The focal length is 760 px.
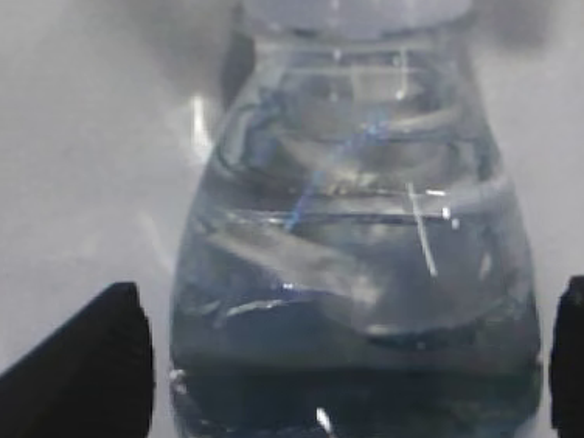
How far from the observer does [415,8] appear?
88 millimetres

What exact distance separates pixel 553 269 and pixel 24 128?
0.107 metres

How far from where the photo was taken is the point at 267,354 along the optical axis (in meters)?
0.112

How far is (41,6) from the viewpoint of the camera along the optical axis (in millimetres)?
130

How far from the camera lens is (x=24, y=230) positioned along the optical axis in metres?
0.153

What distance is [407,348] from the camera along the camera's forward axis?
11.1cm

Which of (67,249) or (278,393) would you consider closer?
(278,393)

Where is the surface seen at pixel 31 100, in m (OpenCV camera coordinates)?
(-0.046, -0.021, 0.139)

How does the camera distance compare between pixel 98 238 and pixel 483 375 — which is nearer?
pixel 483 375

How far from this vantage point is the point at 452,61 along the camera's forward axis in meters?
0.134

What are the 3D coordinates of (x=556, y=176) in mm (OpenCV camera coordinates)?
(52, -8, 145)

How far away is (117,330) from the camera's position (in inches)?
4.17

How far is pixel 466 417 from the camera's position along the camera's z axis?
0.375 ft

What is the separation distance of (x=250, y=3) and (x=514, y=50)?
2.32 inches

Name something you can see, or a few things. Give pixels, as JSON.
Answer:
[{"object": "water bottle", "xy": [359, 266]}]

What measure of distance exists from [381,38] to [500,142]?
0.060 metres

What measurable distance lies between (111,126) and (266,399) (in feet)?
0.195

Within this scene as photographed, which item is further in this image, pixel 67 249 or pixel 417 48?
pixel 67 249
